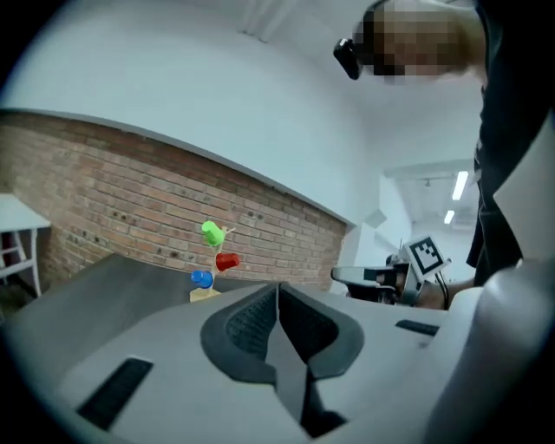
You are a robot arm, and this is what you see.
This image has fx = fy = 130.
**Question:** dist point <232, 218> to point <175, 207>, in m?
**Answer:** 0.342 m

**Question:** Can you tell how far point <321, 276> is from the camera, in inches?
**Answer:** 49.9 in

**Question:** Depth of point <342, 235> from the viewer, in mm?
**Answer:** 1429 mm

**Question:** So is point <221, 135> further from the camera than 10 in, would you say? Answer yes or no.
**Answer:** Yes

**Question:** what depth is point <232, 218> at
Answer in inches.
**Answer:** 31.7 in

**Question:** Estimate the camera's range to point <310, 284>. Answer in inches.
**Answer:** 47.0 in

